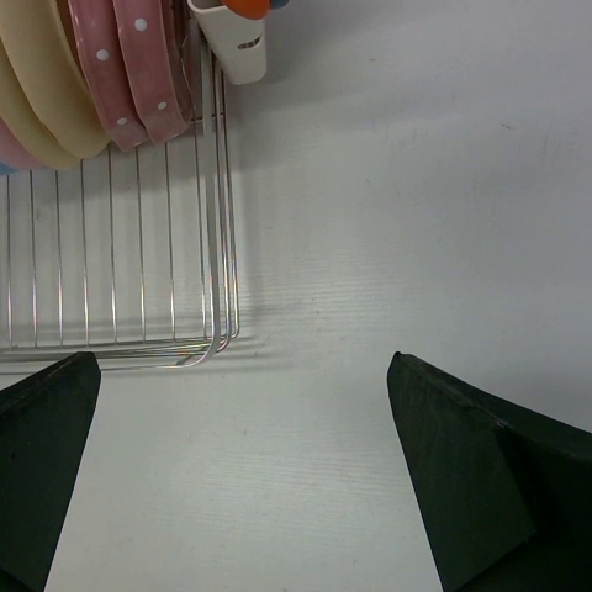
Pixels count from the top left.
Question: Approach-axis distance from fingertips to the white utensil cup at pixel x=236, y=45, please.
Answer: Still 26.3 centimetres.

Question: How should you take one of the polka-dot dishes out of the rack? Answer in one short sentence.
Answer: Grip it gently by its rim and lift it straight up, without knocking the dishes beside it.

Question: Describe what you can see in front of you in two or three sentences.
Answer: A metal wire rack stands on a pale surface, holding several upright dishes at the upper left, with a small white holder at its side. The two dark fingers of my gripper reach in from the lower left and right. The surface between and beyond them is mostly empty.

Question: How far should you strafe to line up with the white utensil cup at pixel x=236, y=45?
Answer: Estimate: 0.5 centimetres left.

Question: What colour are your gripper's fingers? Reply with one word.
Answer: Black

